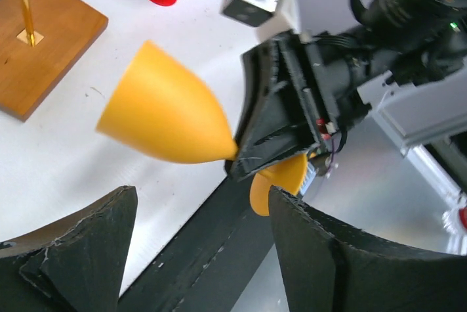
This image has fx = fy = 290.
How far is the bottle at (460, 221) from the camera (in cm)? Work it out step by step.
Real size: about 6.2 cm
Endpoints: (460, 208), (460, 234)
Size in the image = 234 - 208 = 26 px
Distance from the camera = focal length * real size / size in the image = 290 * 6.2 / 26 = 69.2 cm
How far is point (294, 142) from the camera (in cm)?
26.1
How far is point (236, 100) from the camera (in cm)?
53.4
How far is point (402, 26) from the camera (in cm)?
22.8
